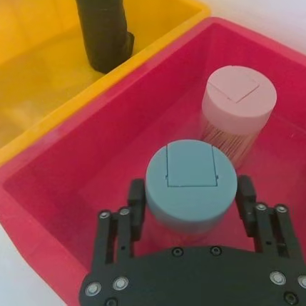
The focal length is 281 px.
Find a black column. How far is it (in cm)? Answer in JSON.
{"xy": [102, 13], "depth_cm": 25.0}
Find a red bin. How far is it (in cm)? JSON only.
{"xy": [35, 178], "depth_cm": 17.4}
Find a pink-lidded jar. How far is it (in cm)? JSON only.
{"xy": [239, 103], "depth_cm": 18.3}
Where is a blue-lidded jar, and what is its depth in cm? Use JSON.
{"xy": [190, 185], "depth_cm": 15.4}
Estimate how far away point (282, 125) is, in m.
0.277
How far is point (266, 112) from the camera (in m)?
0.180
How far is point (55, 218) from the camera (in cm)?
21.1
